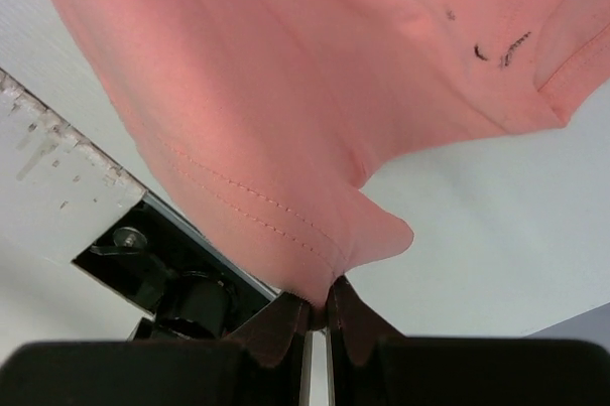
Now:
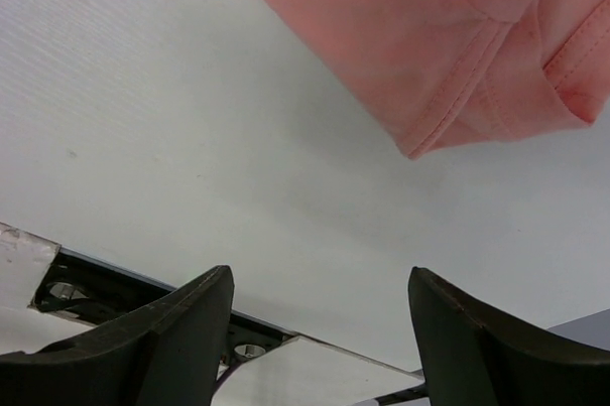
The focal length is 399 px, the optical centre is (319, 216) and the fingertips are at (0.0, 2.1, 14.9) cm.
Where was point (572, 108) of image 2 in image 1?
[556, 115]
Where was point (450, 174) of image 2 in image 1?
[479, 163]
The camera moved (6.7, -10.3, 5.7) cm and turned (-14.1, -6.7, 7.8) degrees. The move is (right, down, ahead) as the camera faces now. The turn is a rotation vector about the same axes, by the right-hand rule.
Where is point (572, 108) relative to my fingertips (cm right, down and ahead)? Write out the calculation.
Match in image 1: (556, 115)
Lens distortion: small
Corrected for the turn = (556, 115) rotated by (14.1, 6.7, -7.8) degrees = (631, -57)
Disparity in y = -57 - 108 = -165 px
Pixels from centre = -57 - 216 = -273 px
Depth = (focal length · move down - pixels from centre · move ahead) / disparity = (399 · (-10.3) - (-273) · 5.7) / (-165) = (-4109.7 - (-1556.1)) / (-165) = -2553.6 / (-165) = 15.5 cm
Right of the camera ≈ 10.0 cm
Down from the camera ≈ -4.3 cm
From the fingertips = (right, down, depth) - fingertips = (10.0, -4.3, 15.5) - (0.0, 2.1, 14.9) = (10.0, -6.4, 0.6) cm
Between the fingers? no
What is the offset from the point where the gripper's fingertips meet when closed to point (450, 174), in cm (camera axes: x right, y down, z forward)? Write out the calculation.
Match in image 1: (479, 163)
Lens distortion: small
Corrected for the turn = (479, 163) rotated by (14.1, 6.7, -7.8) degrees = (534, 23)
Disparity in y = 23 - 174 = -151 px
Pixels from centre = 23 - 216 = -193 px
Depth = (focal length · move down - pixels from centre · move ahead) / disparity = (399 · (-10.3) - (-193) · 5.7) / (-151) = (-4109.7 - (-1100.1)) / (-151) = -3009.6 / (-151) = 19.9 cm
Right of the camera = (x - centre x) · depth / focal length = (450 - 319) · 19.9 / 399 = 6.5 cm
Down from the camera = (y - centre y) · depth / focal length = (174 - 216) · 19.9 / 399 = -2.1 cm
From the fingertips = (right, down, depth) - fingertips = (6.5, -2.1, 19.9) - (0.0, 2.1, 14.9) = (6.5, -4.2, 5.0) cm
Between the fingers? no
